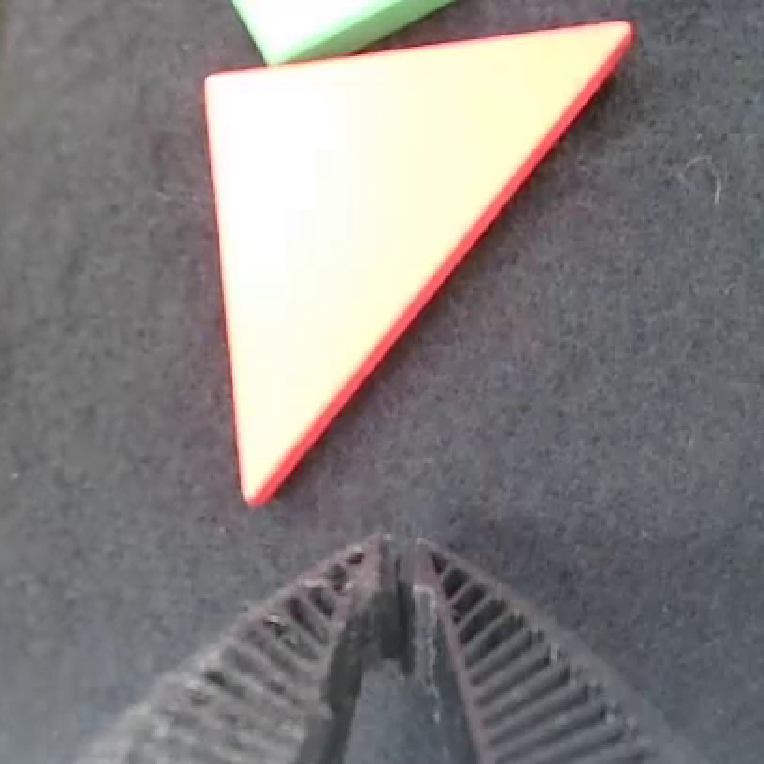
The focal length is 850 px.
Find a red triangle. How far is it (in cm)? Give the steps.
Position in the image: (355, 225)
Edges: (208, 77), (450, 273)
Apparent span = √((450 - 208)² + (273 - 77)²) = 311 px
True span ≈ 4.9 cm
Depth = focal length · true span / apparent span = 850 · 4.9 / 311 = 13.4 cm
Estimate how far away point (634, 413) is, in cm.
13.8
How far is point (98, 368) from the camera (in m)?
0.141
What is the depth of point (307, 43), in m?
0.135
